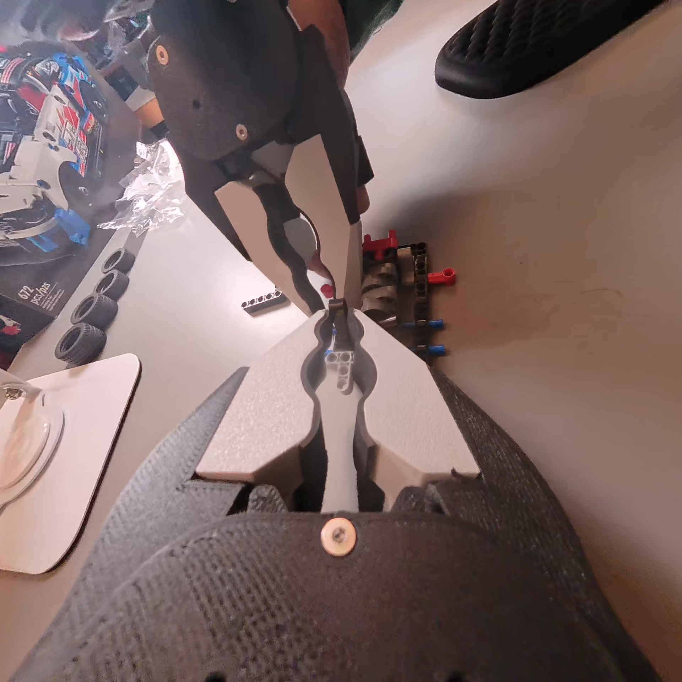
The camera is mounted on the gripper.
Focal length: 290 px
<question>Give me the range from the camera to the spot at (347, 393). (in inches)</question>
<answer>6.3 inches</answer>
<question>Can you tell me which is farther away, the spot at (381, 299) or the spot at (89, 254)?</question>
<answer>The spot at (89, 254)</answer>
<question>How much distance lies between the spot at (381, 299) and the spot at (89, 254), point to point (inches)?</question>
<answer>20.0 inches</answer>
<question>Of the two, the spot at (295, 377) and the spot at (420, 650), which one is farther back?</question>
<answer>The spot at (295, 377)</answer>
<question>What's the distance from my viewpoint to the spot at (58, 318) (inches)?</question>
<answer>15.6 inches</answer>
<question>Along the viewing direction, how far away is the spot at (365, 268) (inches)?</question>
<answer>6.9 inches</answer>
